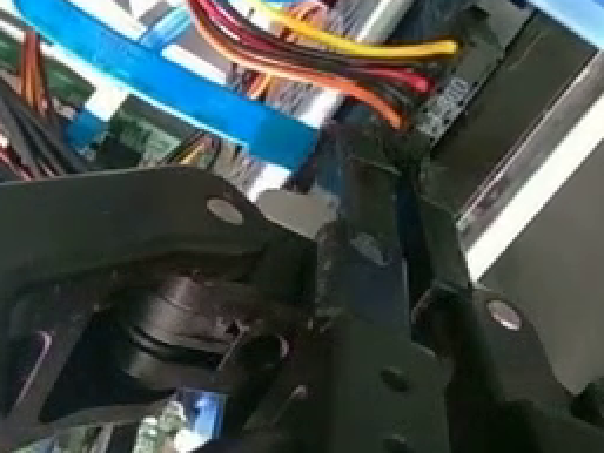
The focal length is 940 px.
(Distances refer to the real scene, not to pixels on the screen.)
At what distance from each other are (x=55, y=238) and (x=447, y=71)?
7.7cm

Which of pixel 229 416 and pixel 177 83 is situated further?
pixel 177 83

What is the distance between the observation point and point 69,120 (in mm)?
266

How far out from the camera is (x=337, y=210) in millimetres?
130

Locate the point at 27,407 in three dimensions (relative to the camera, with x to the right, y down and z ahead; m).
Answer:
(-0.028, 0.018, 0.094)

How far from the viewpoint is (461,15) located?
0.496 feet

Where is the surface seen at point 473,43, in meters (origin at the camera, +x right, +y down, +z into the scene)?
(0.027, -0.029, 0.146)

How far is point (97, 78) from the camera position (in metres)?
0.26

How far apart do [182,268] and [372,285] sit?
24 mm

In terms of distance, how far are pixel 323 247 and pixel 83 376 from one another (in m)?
0.04

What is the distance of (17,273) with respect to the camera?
85 mm

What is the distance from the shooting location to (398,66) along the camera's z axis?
0.498 feet

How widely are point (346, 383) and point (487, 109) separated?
0.276ft

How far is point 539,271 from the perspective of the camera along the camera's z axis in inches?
10.98

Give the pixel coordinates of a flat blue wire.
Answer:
[156, 66]

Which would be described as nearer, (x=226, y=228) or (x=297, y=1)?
(x=226, y=228)

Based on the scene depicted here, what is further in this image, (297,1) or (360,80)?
(297,1)

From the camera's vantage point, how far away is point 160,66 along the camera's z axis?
0.549 ft
